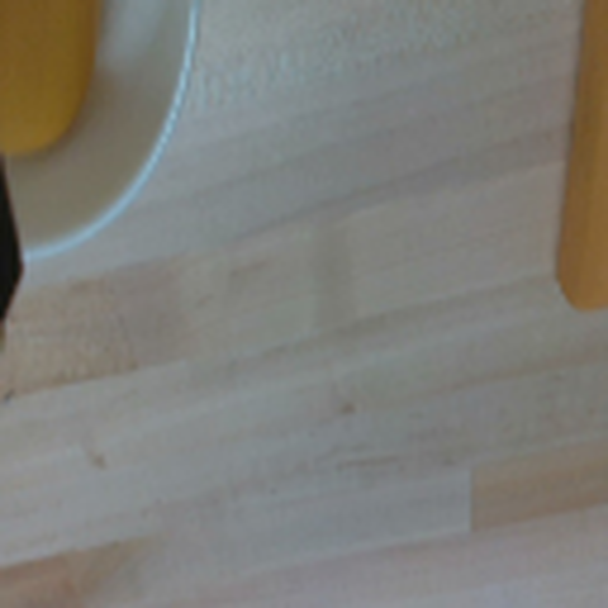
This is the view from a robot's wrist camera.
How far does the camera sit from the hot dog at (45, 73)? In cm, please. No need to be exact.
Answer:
15
